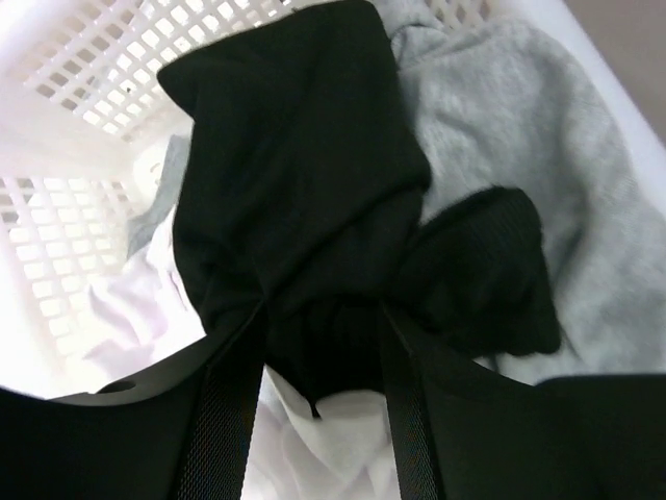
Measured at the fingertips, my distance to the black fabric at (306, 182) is 4.5 centimeters.
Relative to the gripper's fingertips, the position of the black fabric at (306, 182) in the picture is higher.
